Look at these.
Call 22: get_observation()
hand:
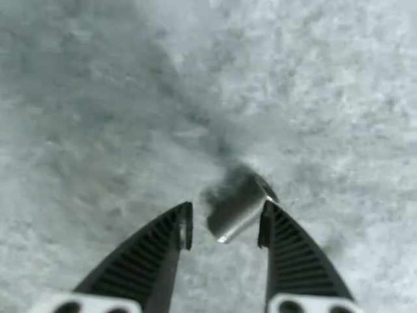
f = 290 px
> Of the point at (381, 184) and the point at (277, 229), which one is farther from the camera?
the point at (381, 184)
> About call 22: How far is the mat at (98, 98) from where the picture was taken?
about 14.8 cm
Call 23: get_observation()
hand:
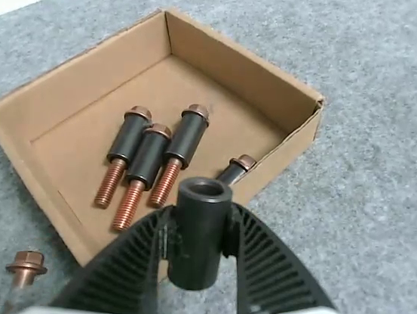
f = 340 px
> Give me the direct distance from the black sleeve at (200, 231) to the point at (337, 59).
about 20.8 cm
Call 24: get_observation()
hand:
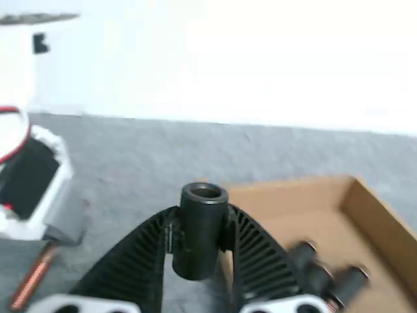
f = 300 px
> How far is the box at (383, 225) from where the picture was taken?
about 25.4 cm
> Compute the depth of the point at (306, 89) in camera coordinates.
about 43.1 cm
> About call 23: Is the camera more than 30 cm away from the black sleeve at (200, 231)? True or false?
false
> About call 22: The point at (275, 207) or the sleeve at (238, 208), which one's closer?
the point at (275, 207)
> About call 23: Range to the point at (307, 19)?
about 30.0 cm
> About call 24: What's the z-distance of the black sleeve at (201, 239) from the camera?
about 11.7 cm
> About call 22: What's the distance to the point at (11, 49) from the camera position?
about 14.7 cm
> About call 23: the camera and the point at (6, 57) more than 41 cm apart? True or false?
false
